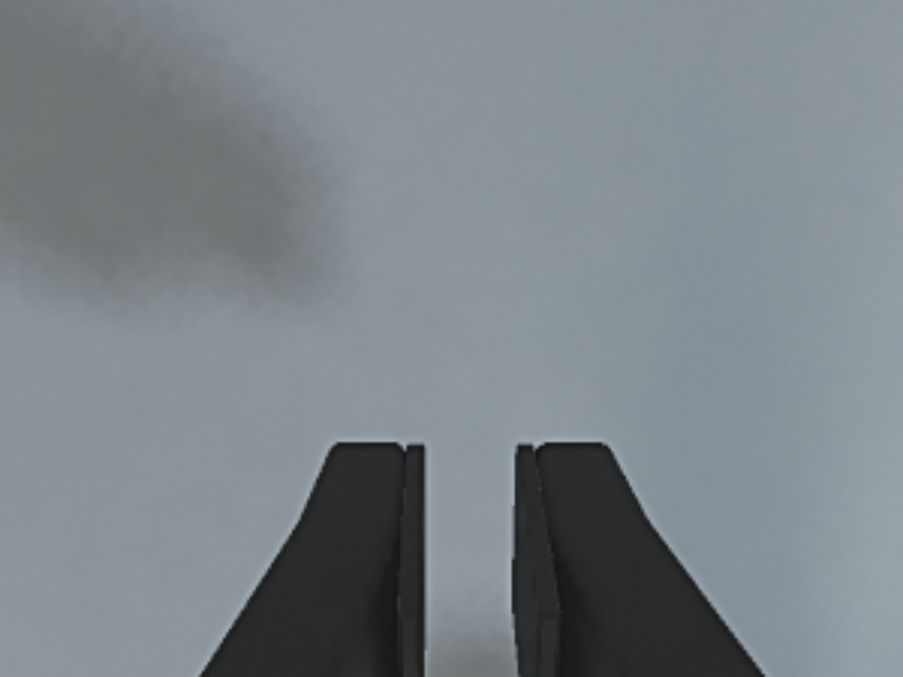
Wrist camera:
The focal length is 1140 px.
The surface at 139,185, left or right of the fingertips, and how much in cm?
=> 4.8 centimetres to the left, more or less.
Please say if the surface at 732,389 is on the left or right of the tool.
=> Going by the photo, right.
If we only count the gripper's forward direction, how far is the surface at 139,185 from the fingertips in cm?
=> 4.4 centimetres.
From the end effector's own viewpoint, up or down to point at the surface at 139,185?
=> Looks like up.
